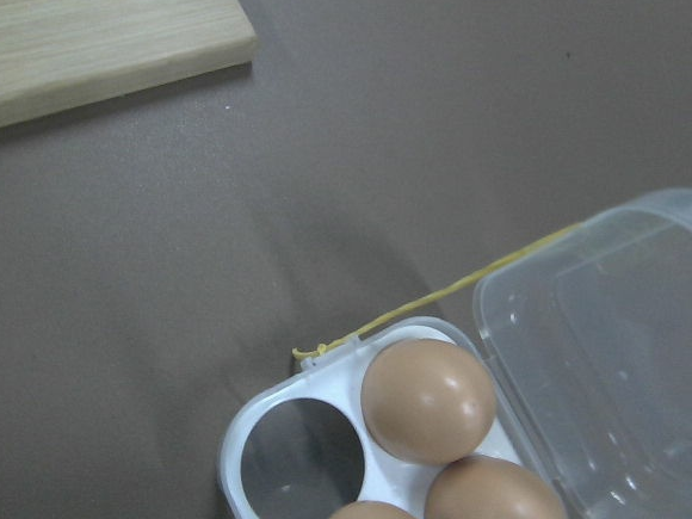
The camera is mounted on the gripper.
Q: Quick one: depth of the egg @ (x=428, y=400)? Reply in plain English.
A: Maybe 17.5 cm.
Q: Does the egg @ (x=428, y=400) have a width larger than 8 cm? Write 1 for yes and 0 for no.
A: 0
